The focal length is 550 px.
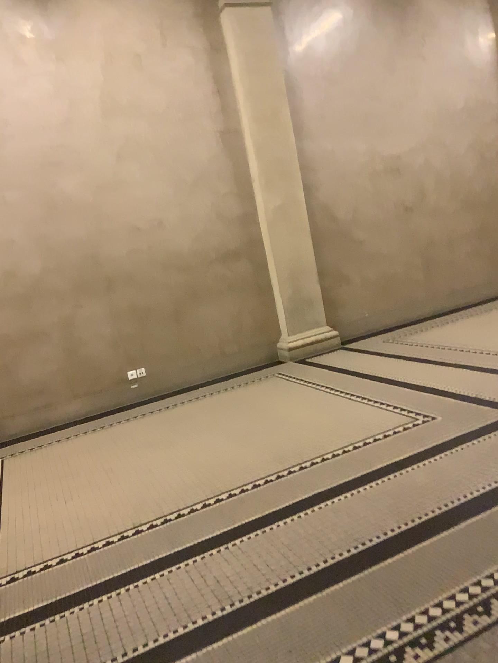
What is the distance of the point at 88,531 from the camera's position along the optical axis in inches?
121

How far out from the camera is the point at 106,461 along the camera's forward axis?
417cm

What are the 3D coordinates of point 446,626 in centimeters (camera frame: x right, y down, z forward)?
(67, 102, 185)

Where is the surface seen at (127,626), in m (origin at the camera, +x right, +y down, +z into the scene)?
(-0.47, 1.19, 2.16)

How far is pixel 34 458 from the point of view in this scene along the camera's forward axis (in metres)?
4.60

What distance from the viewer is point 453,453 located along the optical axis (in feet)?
10.3

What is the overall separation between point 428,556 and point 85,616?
1.43 m

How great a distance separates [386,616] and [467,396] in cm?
248

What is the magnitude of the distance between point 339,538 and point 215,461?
4.72ft

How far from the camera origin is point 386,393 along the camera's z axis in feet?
15.0

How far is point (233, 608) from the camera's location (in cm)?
215

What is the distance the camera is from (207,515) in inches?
118

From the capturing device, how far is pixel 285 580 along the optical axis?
2.27m

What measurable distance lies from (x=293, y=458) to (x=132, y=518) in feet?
3.49

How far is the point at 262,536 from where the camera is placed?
2.66 m

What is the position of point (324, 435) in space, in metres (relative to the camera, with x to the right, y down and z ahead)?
(0.54, 0.78, 3.87)
